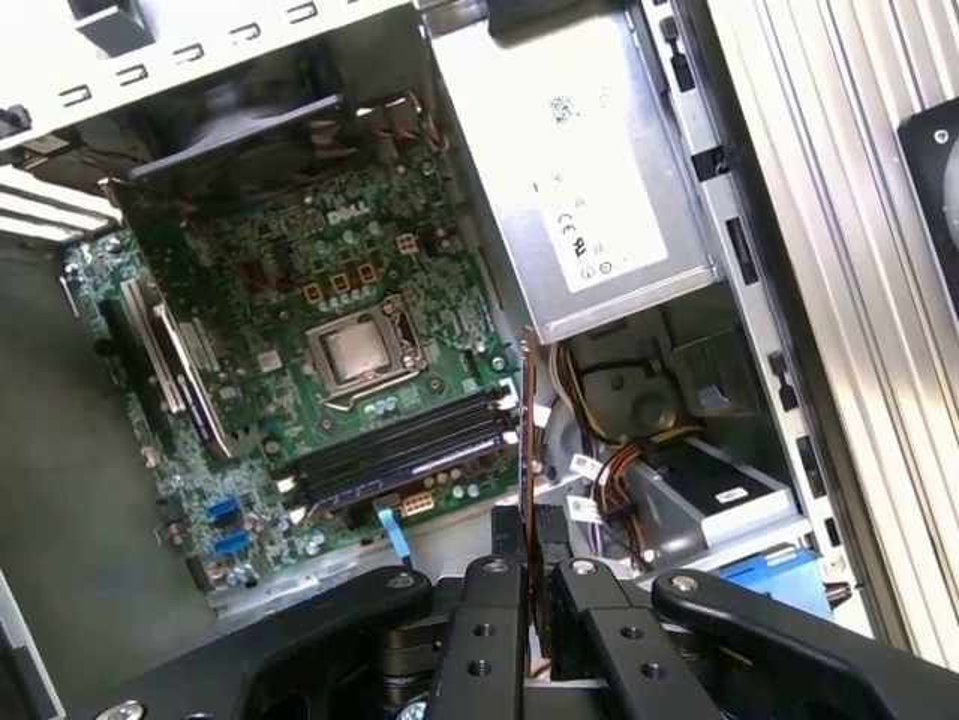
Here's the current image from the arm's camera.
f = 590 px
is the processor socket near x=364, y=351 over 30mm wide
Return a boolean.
True
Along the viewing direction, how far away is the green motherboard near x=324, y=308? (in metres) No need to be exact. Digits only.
0.37
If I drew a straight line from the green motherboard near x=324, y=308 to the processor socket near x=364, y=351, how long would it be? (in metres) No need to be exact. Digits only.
0.04
